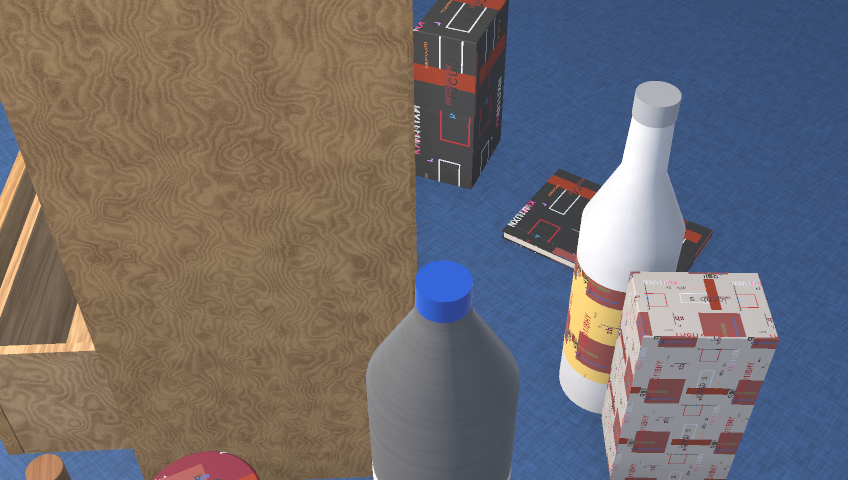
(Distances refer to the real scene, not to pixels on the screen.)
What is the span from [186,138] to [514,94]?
2.228 ft

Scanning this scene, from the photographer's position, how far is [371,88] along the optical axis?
50.9cm

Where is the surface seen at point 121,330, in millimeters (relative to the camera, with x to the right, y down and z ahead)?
(-200, 60, 631)

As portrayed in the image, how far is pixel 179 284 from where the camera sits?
0.604 m

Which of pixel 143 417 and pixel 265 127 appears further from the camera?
pixel 143 417

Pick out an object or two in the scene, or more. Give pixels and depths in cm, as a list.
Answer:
- bottle [442, 388]: 50.5 cm

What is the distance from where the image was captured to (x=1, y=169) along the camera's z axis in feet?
3.452

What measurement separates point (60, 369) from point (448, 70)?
0.454 m

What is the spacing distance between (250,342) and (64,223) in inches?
5.85

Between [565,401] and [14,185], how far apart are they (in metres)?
0.491

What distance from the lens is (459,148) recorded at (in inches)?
38.94

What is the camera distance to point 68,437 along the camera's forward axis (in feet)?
2.469

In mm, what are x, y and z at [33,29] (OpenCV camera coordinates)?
(-195, -105, 475)

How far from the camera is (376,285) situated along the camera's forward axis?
614mm

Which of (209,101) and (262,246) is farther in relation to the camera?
(262,246)

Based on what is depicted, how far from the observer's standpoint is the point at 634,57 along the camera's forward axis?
47.51 inches

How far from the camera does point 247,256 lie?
1.937 ft
